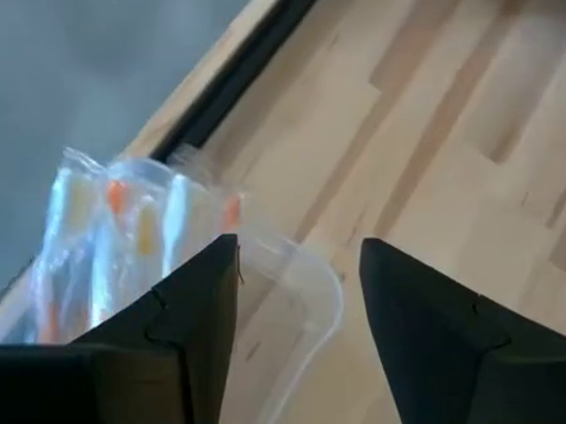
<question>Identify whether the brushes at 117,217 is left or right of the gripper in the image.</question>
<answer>left</answer>
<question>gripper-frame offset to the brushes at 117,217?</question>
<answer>left: 3.1 inches, then down: 1.1 inches, then forward: 3.7 inches</answer>
